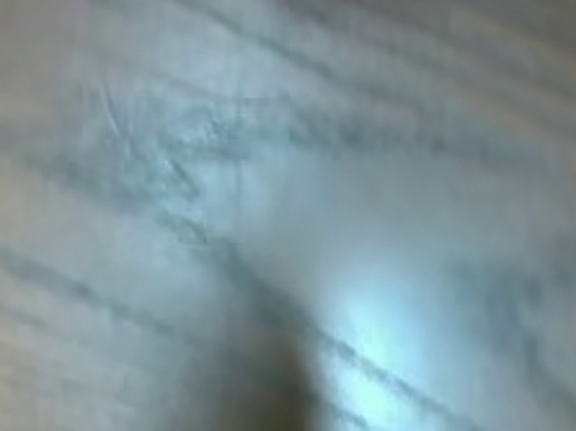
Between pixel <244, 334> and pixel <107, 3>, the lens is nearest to pixel <107, 3>.
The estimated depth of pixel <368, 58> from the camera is 181 millimetres.
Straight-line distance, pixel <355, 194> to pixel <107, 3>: 68 millimetres.
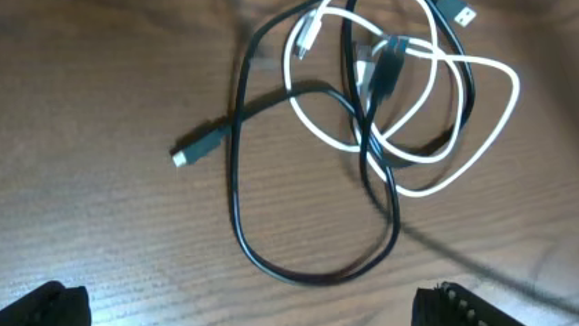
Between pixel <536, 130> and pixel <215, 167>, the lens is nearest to pixel <215, 167>.
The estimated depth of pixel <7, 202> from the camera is 190 millimetres.
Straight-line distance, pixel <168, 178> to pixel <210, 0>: 100 millimetres.
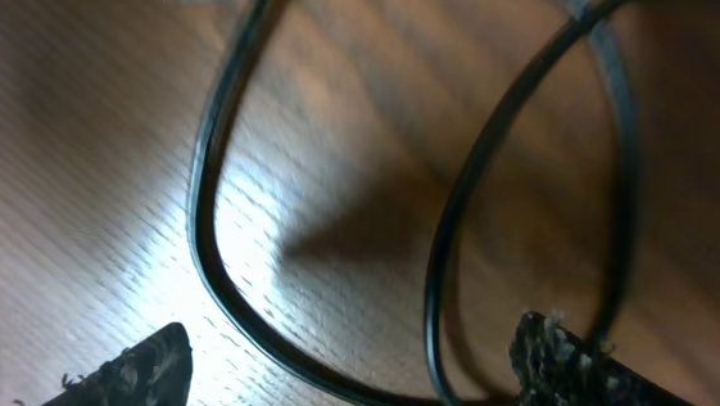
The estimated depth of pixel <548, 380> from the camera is 80 millimetres.
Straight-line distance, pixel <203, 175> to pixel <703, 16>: 134 millimetres.
